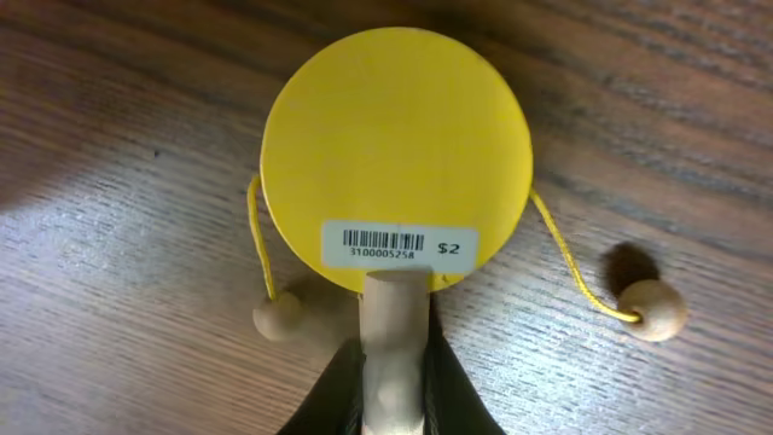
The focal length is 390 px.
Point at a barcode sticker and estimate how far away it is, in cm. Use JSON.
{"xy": [364, 245], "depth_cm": 8.0}
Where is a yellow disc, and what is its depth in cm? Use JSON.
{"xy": [395, 156], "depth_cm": 7.5}
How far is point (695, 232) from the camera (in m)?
0.080
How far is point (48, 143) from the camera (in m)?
0.095
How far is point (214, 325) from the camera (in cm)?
10.6
